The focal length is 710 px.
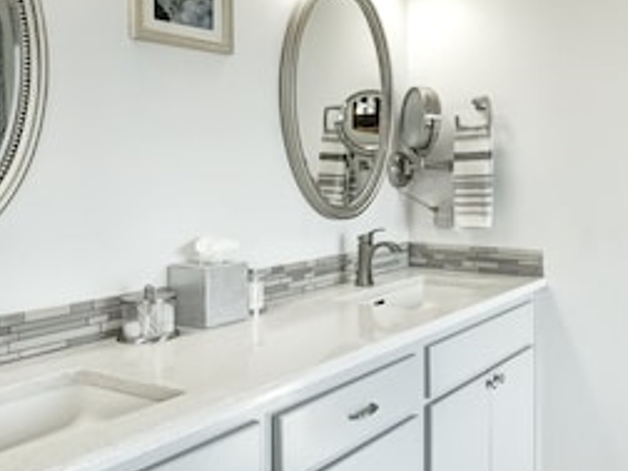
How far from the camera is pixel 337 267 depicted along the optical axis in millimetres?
2303

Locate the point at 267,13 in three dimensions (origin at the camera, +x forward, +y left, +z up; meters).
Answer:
(2.02, 0.12, 0.63)

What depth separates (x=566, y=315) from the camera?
225 cm

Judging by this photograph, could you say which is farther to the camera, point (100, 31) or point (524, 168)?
point (524, 168)

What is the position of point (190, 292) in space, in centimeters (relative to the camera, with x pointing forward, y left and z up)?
(180, 27, -12)

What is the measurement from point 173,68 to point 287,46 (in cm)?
39

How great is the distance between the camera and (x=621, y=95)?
205cm

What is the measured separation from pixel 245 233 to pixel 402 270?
0.74m

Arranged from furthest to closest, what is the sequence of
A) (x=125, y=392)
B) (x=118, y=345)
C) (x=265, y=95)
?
(x=265, y=95), (x=118, y=345), (x=125, y=392)

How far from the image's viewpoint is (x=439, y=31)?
2.45 metres

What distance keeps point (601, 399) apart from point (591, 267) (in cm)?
42

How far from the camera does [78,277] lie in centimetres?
167

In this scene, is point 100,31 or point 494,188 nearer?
point 100,31

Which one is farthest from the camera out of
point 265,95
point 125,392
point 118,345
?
point 265,95

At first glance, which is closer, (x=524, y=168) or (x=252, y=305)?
(x=252, y=305)

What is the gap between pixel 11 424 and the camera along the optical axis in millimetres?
1463

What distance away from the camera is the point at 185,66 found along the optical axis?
6.01 feet

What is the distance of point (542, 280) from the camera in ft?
7.37

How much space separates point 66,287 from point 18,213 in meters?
0.19

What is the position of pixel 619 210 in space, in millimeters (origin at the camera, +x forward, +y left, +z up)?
(2097, -958, 74)

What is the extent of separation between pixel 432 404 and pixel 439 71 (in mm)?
1212

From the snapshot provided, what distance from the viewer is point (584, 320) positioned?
7.26ft

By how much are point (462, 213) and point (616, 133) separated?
0.58 m
